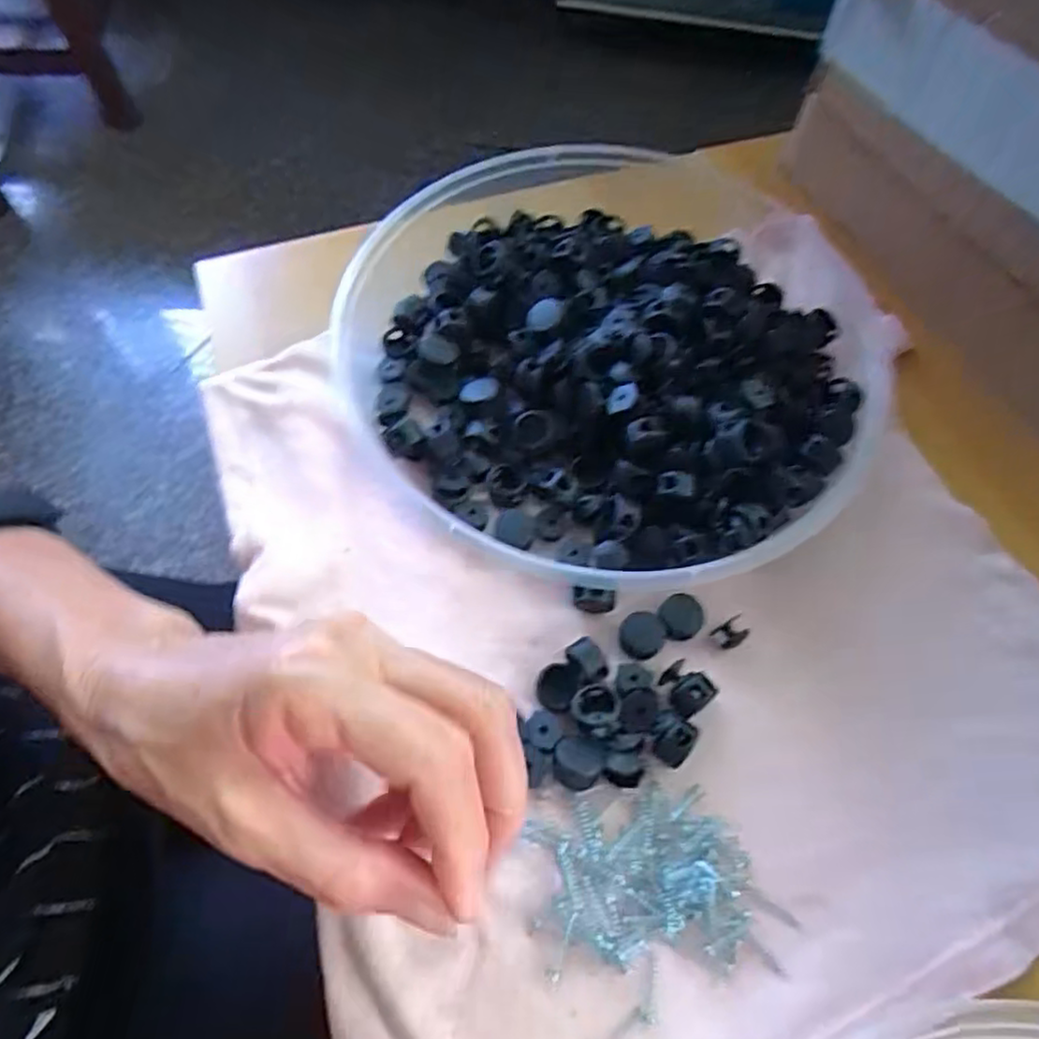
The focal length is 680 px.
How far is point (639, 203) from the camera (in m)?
0.288
